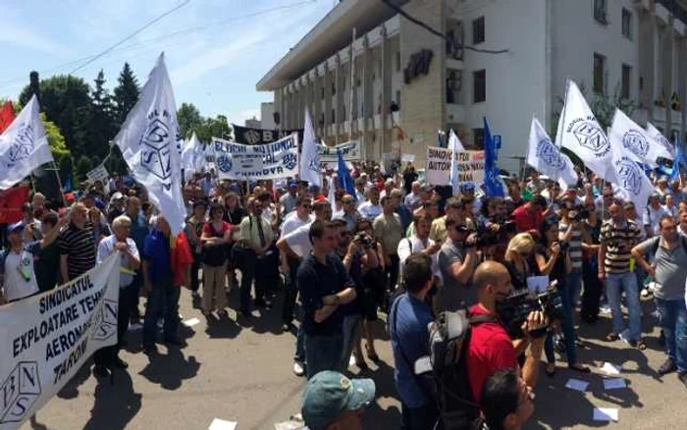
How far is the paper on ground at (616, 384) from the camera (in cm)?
598.4
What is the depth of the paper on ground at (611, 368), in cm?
641.8
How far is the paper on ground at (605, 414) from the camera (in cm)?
529.5
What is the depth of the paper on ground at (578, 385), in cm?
596.7
